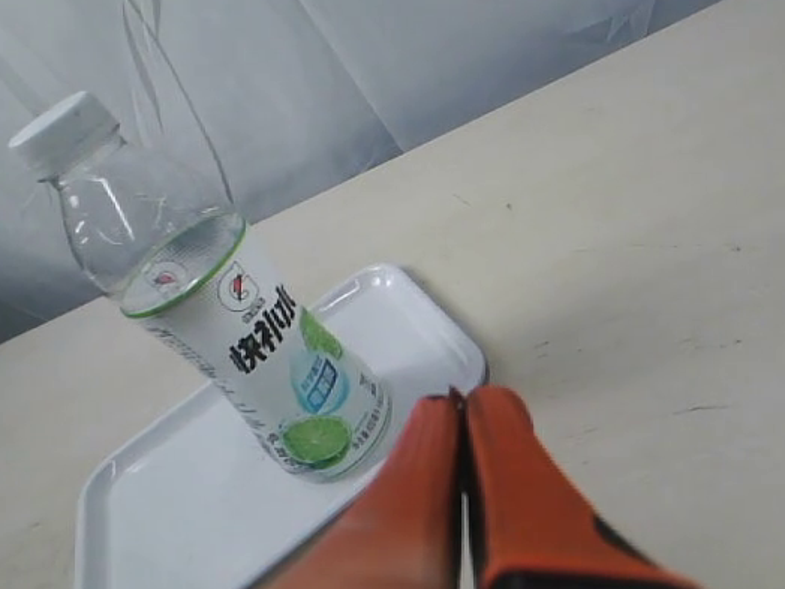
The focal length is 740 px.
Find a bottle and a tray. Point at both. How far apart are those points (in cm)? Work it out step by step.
Bottle: at (167, 249), depth ≈ 31.4 cm
Tray: at (186, 513), depth ≈ 44.7 cm
Offset in the image plane ≈ 16.3 cm
Depth offset = 44.7 - 31.4 = 13.3 cm
Total distance = √(offset in the image plane² + depth offset²) = √(16.3² + 13.3²) = 21.0 cm
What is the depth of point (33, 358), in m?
0.778
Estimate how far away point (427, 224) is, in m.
0.583
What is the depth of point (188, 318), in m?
0.329
